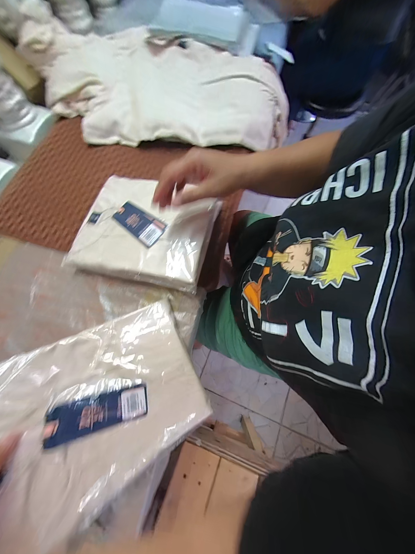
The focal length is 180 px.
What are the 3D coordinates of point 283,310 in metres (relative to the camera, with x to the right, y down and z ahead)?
(0.086, 0.038, 0.202)

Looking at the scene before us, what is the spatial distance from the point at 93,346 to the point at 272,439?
36.86 inches

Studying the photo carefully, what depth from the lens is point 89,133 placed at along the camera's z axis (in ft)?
1.43

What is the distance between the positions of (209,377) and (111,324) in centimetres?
76.6

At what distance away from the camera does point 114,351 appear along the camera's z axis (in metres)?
0.28

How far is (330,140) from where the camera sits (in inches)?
10.65

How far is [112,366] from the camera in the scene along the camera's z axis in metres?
0.27

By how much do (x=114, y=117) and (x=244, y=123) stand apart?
0.33 metres

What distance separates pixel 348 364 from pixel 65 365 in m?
0.34

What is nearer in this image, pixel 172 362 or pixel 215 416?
pixel 172 362

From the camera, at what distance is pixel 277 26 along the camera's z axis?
0.74 meters

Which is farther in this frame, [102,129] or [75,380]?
[102,129]

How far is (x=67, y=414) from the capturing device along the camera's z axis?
230mm

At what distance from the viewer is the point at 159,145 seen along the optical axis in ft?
1.47

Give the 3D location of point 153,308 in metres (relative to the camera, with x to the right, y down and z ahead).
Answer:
(-0.096, 0.057, 0.312)

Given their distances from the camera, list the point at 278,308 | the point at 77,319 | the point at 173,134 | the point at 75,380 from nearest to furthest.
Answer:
the point at 278,308 → the point at 75,380 → the point at 77,319 → the point at 173,134

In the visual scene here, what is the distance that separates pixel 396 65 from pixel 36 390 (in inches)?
62.50

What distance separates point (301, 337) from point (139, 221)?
313mm

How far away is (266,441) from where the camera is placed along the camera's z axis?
792mm

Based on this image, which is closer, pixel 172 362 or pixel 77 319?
pixel 172 362

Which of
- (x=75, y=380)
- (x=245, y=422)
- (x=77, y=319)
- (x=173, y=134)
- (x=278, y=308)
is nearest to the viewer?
(x=278, y=308)

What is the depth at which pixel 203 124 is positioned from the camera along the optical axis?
44.7cm

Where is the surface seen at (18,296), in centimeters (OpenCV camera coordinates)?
(-36.3, 3.9, 34.1)
